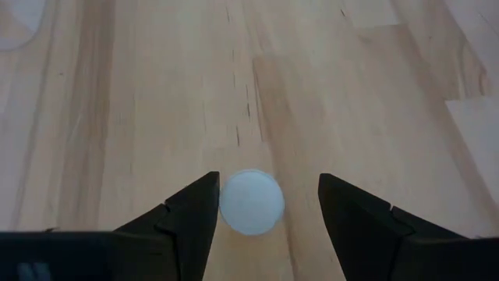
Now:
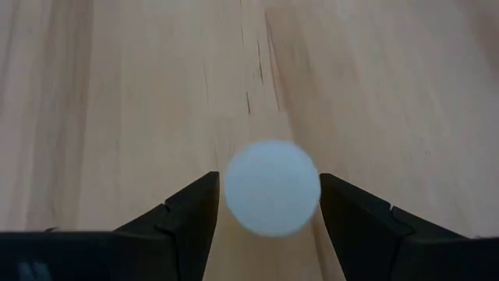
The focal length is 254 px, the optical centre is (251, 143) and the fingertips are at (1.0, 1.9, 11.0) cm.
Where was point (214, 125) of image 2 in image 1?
[210, 153]
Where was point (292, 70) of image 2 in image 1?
[274, 109]
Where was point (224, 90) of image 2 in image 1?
[218, 124]
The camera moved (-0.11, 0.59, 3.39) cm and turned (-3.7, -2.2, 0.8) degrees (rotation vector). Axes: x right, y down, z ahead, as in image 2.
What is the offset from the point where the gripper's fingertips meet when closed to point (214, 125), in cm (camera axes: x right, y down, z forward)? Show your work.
Match in image 1: (210, 153)
Lens distortion: small
With the camera's turn undone = (210, 153) rotated by (3.7, 2.2, -0.8) degrees = (220, 137)
Shift in y = 137 - 125 = 12 px
Pixels from centre = 137 - 143 = -6 px
Depth = (focal length × move down - pixels from centre × move ahead) / shift = (254 × 0.59 - (-6) × 3.39) / 12 = (149.86 - (-20.34)) / 12 = 170.2 / 12 = 14.2 cm
Right of the camera = (x - centre x) × depth / focal length = (214 - 251) × 14.2 / 254 = -2.1 cm
Down from the camera = (y - centre y) × depth / focal length = (125 - 143) × 14.2 / 254 = -1.0 cm
From the fingertips = (right, down, depth) - fingertips = (-2.1, -1.0, 14.2) - (1.0, 1.9, 11.0) = (-3.1, -2.9, 3.2) cm
If I closed now, would that point be between the fingertips? no
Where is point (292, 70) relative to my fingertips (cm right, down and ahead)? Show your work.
Match in image 1: (274, 109)
Lens distortion: small
With the camera's turn undone = (274, 109) rotated by (3.7, 2.2, -0.8) degrees = (284, 92)
Shift in y = 92 - 70 = 22 px
Pixels from centre = 92 - 143 = -51 px
Depth = (focal length × move down - pixels from centre × move ahead) / shift = (254 × 0.59 - (-51) × 3.39) / 22 = (149.86 - (-172.89)) / 22 = 322.75 / 22 = 14.7 cm
Right of the camera = (x - centre x) × depth / focal length = (292 - 251) × 14.7 / 254 = 2.4 cm
Down from the camera = (y - centre y) × depth / focal length = (70 - 143) × 14.7 / 254 = -4.2 cm
From the fingertips = (right, down, depth) - fingertips = (2.4, -4.2, 14.7) - (1.0, 1.9, 11.0) = (1.4, -6.1, 3.7) cm
If I closed now, would that point be between the fingertips? no
